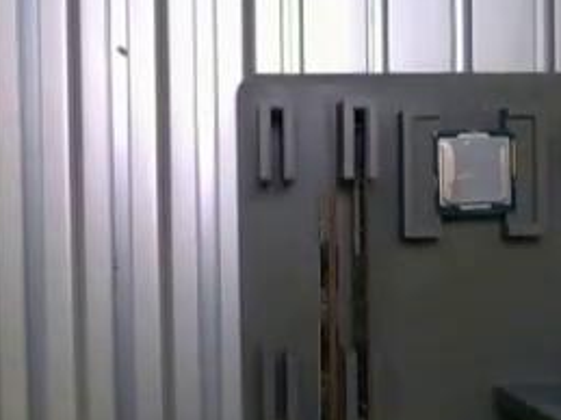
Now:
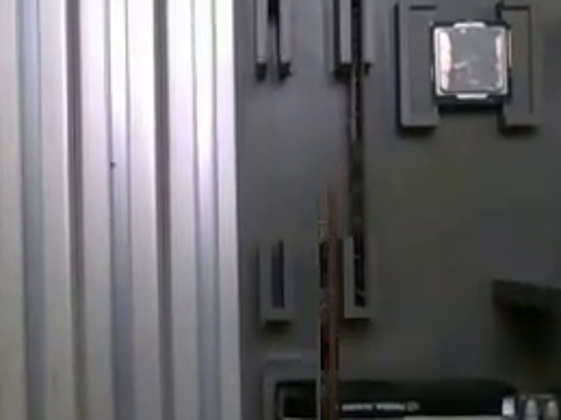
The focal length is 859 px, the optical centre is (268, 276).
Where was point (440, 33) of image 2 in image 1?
[444, 144]
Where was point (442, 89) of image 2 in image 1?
[446, 200]
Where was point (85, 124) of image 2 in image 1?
[88, 231]
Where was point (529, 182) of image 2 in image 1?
[532, 289]
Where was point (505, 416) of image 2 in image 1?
out of view
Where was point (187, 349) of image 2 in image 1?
out of view
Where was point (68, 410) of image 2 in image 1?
out of view
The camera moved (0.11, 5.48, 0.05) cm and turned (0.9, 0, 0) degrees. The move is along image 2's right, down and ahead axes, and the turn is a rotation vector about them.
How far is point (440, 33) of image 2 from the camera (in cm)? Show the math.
Match in image 1: (444, 144)
Lens distortion: small
Corrected for the turn = (444, 144) rotated by (-0.9, 0, 0) degrees = (444, 158)
Shift in y = 158 − 33 = 125 px
Pixels from centre = 158 − 276 = -118 px
Depth = (focal length × move down − pixels from centre × move ahead) / shift = (859 × 5.48 − (-118) × 0.05) / 125 = (4707.32 − (-5.9)) / 125 = 4713.22 / 125 = 37.7 cm
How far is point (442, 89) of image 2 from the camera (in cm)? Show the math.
Match in image 1: (446, 200)
Lens distortion: small
Corrected for the turn = (446, 200) rotated by (-0.9, 0, 0) degrees = (446, 214)
Shift in y = 214 − 89 = 125 px
Pixels from centre = 214 − 276 = -62 px
Depth = (focal length × move down − pixels from centre × move ahead) / shift = (859 × 5.48 − (-62) × 0.05) / 125 = (4707.32 − (-3.1)) / 125 = 4710.42 / 125 = 37.7 cm
